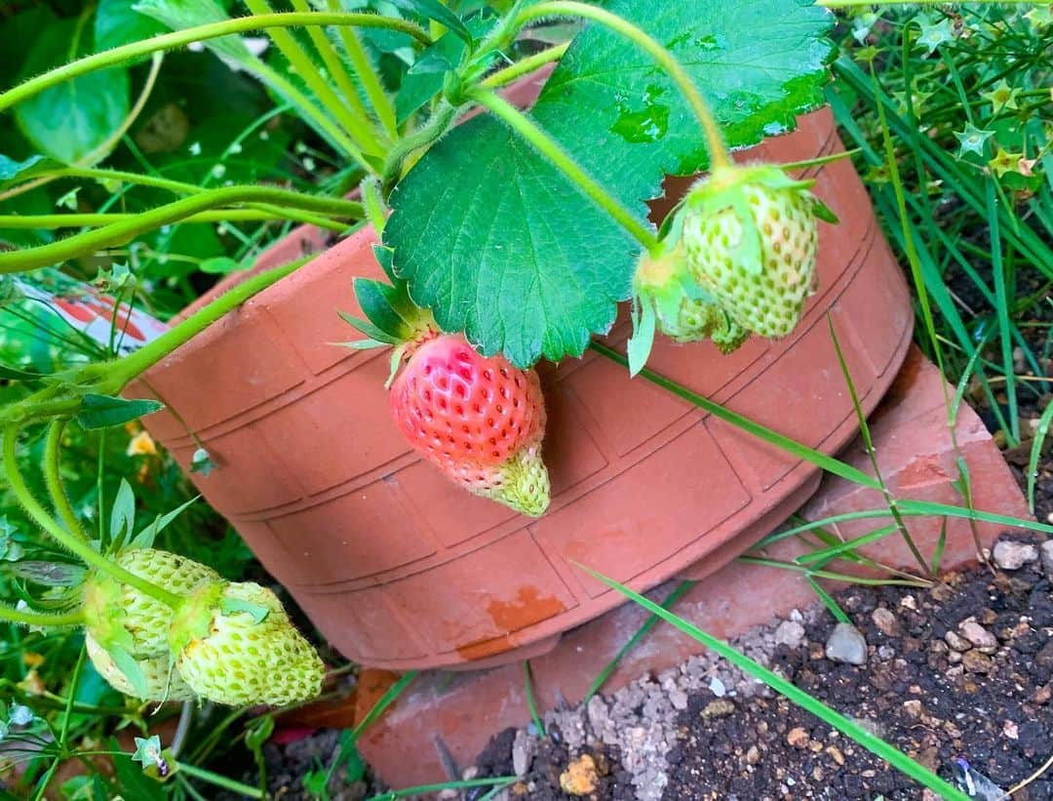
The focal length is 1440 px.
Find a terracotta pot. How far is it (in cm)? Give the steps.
Pixel: (598, 454)
Edge pixels: (214, 506), (893, 375)
Span in pixels = sqrt((893 - 214)**2 + (506 - 375)**2) = 692 px
Physical span ~ 16.6 cm
Depth = focal length * physical span / span in pixels = 1440 * 16.6 / 692 = 34.5 cm
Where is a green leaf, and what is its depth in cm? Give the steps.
Pixel: (507, 246)
Edge pixels: (413, 168), (604, 330)
Span in pixels = sqrt((604 - 413)**2 + (330 - 168)**2) = 250 px
Physical span ~ 5.2 cm
Depth = focal length * physical span / span in pixels = 1440 * 5.2 / 250 = 30.0 cm
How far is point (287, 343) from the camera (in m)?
0.33
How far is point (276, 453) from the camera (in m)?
0.34
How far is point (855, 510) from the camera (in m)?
0.37
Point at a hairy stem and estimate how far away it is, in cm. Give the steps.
Pixel: (194, 325)
Edge pixels: (109, 380), (307, 260)
Span in pixels = sqrt((307 - 109)**2 + (380 - 260)**2) = 232 px
Physical span ~ 5.3 cm
Depth = focal length * physical span / span in pixels = 1440 * 5.3 / 232 = 32.9 cm
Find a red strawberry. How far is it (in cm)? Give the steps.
Pixel: (475, 420)
Edge pixels: (413, 349), (547, 507)
Span in pixels = sqrt((547 - 413)**2 + (507 - 349)**2) = 207 px
Physical span ~ 4.4 cm
Depth = focal length * physical span / span in pixels = 1440 * 4.4 / 207 = 30.6 cm
